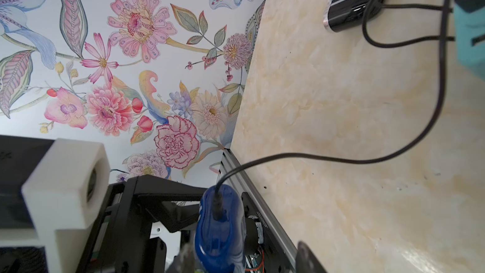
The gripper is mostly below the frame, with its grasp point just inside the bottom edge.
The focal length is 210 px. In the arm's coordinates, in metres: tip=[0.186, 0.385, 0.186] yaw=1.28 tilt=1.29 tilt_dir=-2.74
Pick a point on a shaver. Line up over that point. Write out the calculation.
Shaver: at (218, 234)
Going straight down, the gripper lands at: (450, 247)
Gap right in the image ≈ -0.037 m
Gap up in the image ≈ 0.008 m
Image right, in the arm's axes = (cos(yaw), sin(yaw)) = (cos(1.28), sin(1.28)) = (0.287, 0.958)
Image up, in the arm's axes = (-sin(yaw), cos(yaw)) = (-0.958, 0.287)
Move = gap right × image right + gap up × image up = -0.037 × (0.287, 0.958) + 0.008 × (-0.958, 0.287) = (-0.018, -0.033) m
Goal = tip + move = (0.186, 0.385) + (-0.018, -0.033) = (0.168, 0.352) m
Distance to move = √((-0.018)² + (-0.033)²) = 0.038 m
Lined up already (within 0.02 m)? 0.038 ≥ 0.02, so no
